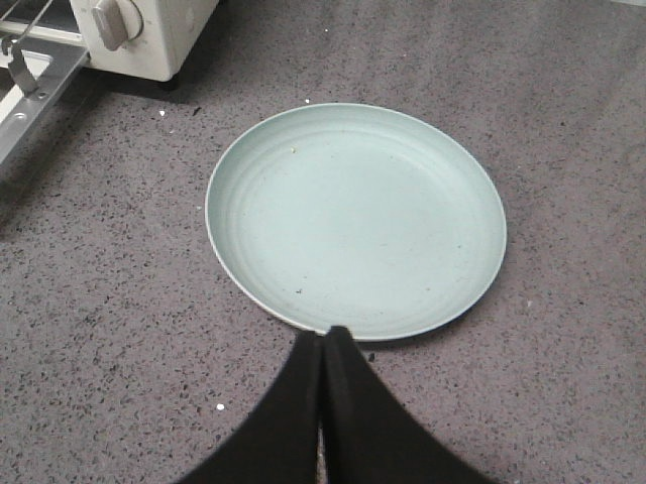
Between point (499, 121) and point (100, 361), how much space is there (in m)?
0.370

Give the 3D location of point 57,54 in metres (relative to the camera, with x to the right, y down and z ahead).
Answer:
(-0.207, -0.136, 0.383)

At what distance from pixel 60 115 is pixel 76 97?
0.025 metres

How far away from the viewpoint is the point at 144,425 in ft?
0.872

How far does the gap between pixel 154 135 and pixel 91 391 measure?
206 mm

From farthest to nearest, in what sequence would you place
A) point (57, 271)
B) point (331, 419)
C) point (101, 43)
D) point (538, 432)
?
point (101, 43), point (57, 271), point (538, 432), point (331, 419)

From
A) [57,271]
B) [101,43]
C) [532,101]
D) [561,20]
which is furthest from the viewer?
[561,20]

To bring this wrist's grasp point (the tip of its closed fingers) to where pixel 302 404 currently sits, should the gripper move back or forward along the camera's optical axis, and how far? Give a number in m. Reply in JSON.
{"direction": "back", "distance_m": 0.037}

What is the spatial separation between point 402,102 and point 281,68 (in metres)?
0.119

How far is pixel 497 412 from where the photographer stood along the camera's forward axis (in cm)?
28.6

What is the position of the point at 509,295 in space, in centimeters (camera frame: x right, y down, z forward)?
(12.3, 4.4, 33.5)

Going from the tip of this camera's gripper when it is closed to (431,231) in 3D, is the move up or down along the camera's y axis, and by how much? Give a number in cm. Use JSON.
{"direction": "up", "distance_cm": 3.2}

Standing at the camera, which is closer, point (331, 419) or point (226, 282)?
point (331, 419)

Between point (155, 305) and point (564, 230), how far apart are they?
0.296 meters

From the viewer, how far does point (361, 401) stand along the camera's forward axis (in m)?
0.081

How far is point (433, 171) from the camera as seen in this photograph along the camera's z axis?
15.28 inches

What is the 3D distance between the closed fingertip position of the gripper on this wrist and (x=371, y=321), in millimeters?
195

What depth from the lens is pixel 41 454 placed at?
0.253 meters

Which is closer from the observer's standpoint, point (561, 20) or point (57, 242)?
point (57, 242)

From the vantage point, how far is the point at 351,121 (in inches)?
15.87

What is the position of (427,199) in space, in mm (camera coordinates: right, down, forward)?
(76, -24, 374)

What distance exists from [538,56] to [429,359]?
1.217 ft

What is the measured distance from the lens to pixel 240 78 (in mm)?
453

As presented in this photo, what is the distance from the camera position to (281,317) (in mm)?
281

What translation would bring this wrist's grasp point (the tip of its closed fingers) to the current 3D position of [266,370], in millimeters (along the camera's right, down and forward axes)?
(-36, 49, 172)

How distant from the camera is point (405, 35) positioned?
52.1 cm
